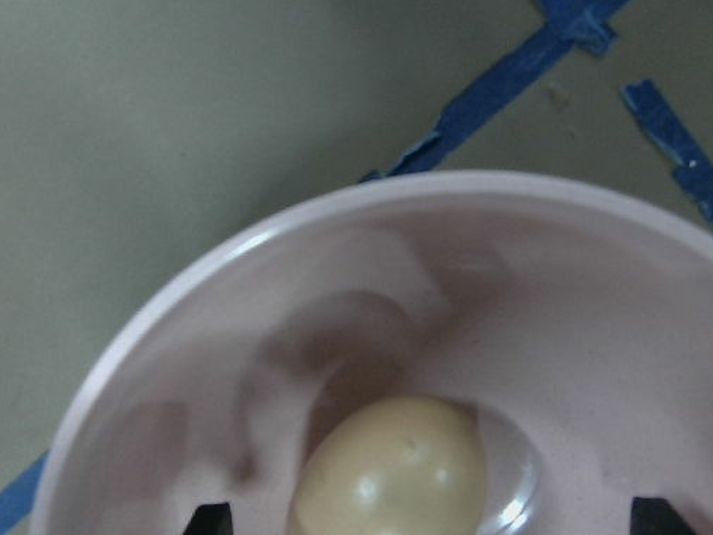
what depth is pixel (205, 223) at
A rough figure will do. roughly 7 inches
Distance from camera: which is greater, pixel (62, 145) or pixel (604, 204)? pixel (62, 145)
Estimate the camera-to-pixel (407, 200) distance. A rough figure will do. roughly 6 inches
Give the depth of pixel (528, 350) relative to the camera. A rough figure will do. roughly 6 inches
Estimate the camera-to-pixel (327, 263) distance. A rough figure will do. roughly 6 inches
